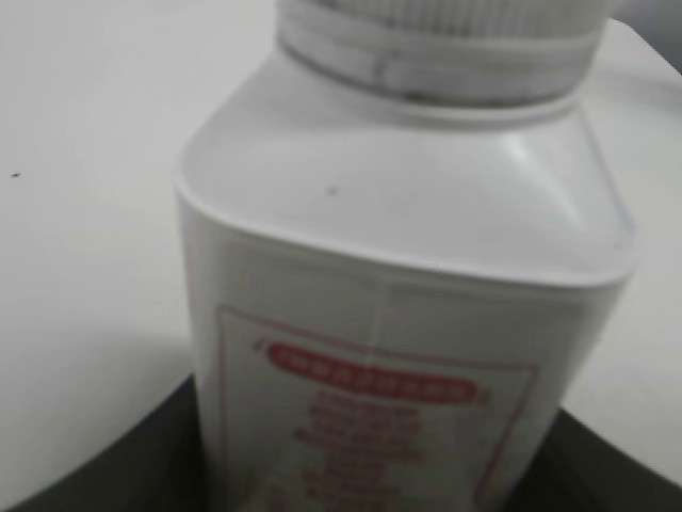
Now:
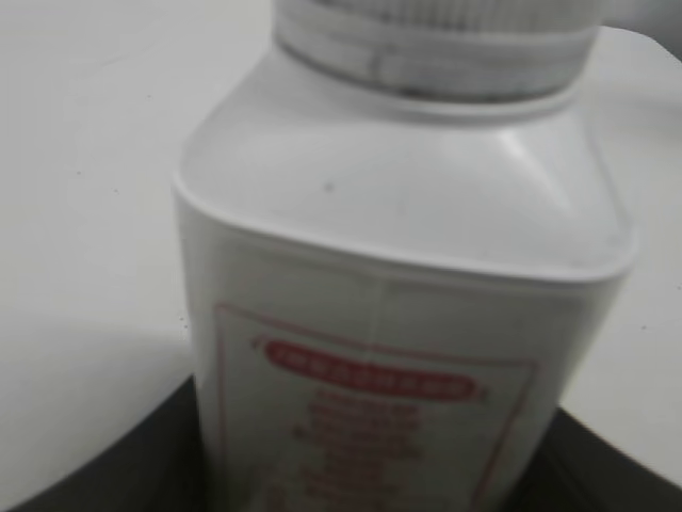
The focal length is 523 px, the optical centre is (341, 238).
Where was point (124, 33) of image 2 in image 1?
out of view
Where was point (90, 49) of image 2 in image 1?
out of view
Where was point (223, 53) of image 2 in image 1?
out of view
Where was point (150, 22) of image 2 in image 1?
out of view
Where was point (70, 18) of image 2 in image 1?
out of view
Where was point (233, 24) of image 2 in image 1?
out of view
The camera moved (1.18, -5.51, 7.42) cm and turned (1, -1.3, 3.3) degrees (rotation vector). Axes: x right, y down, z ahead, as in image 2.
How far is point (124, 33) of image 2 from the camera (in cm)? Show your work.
Match in image 1: out of view, so can't triangulate
Depth ≈ 32.6 cm
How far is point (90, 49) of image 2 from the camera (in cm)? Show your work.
Match in image 1: out of view, so can't triangulate
Depth ≈ 30.1 cm
